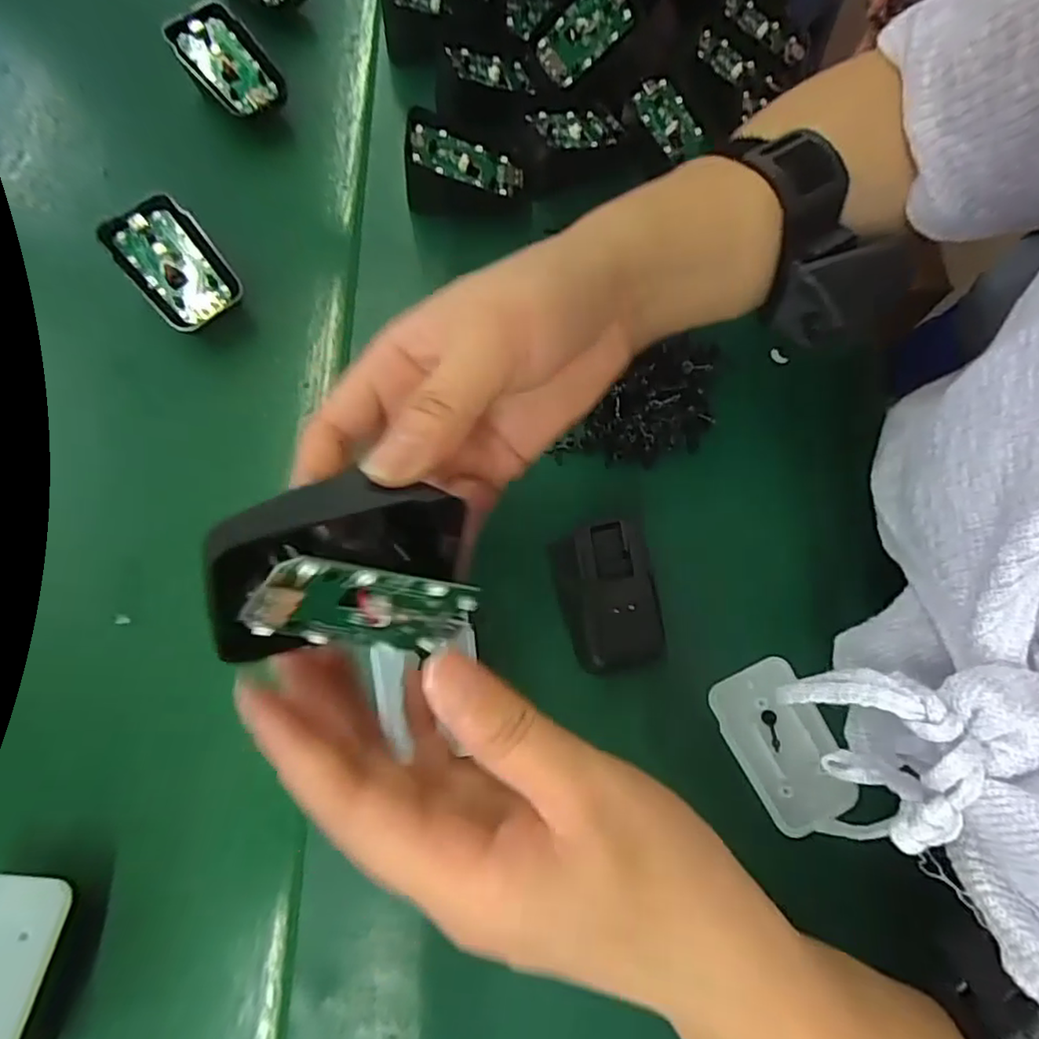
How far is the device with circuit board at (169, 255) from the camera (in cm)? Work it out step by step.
Edge pixels: (131, 209), (216, 319)
True size ≈ 7.2 cm
Size in the image = √((216 − 131)² + (319 − 209)²) = 139 px
Focal length ≈ 620 px
Depth = focal length × true size / size in the image = 620 × 7.2 / 139 = 32.1 cm
